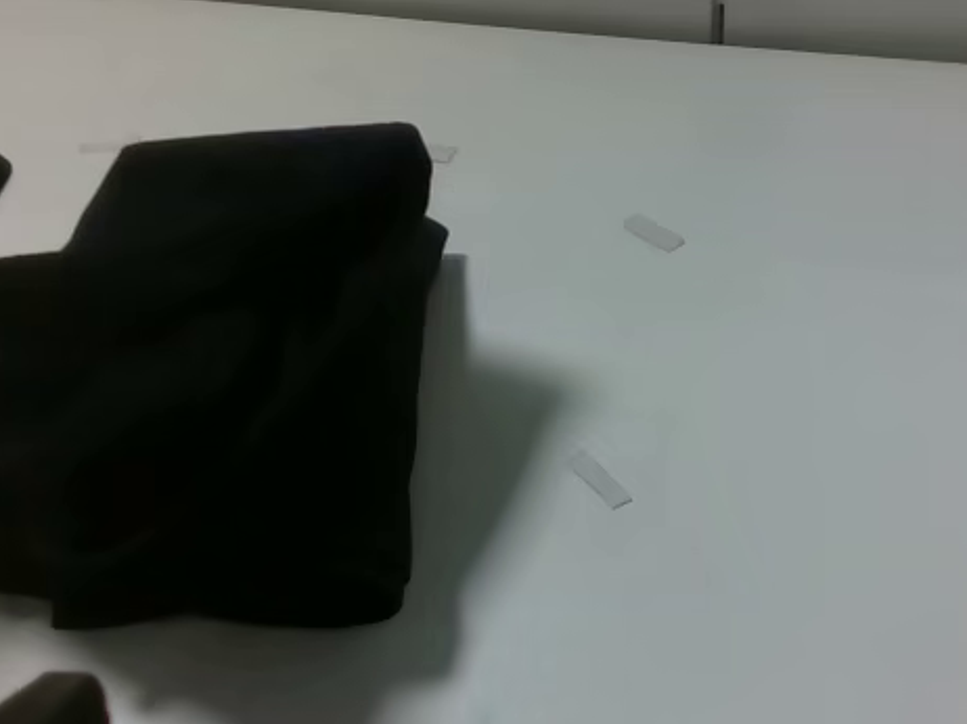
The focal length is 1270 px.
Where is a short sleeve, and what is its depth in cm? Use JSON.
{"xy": [204, 365], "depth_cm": 42.6}
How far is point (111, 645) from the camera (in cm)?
45.7
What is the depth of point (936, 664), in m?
0.43
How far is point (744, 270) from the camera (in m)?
0.57
